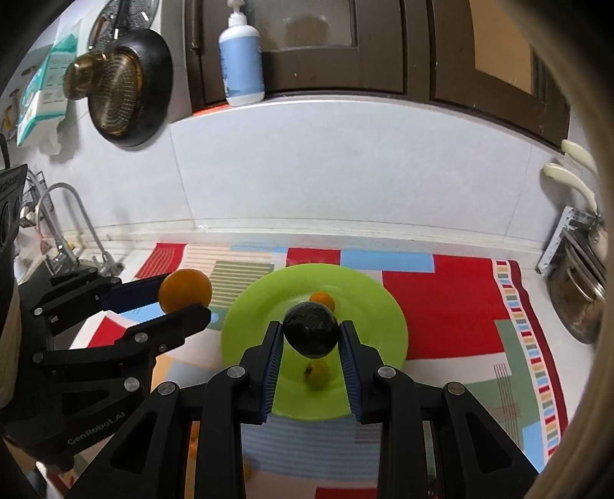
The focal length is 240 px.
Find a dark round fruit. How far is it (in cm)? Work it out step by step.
Position in the image: (310, 328)
Opposite edges: (290, 308), (332, 349)
Size in the image = √((332 - 290)² + (349 - 308)²) = 59 px
Physical size ≈ 2.8 cm
Distance = focal length · physical size / size in the image = 240 · 2.8 / 59 = 11.4 cm
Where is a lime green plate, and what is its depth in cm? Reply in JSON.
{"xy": [363, 302], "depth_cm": 29.7}
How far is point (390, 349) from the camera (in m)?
0.24
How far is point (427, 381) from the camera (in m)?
0.22
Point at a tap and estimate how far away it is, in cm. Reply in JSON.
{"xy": [109, 267], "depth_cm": 37.9}
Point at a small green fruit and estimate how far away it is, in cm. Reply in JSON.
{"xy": [318, 371], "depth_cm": 21.1}
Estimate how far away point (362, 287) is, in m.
0.31
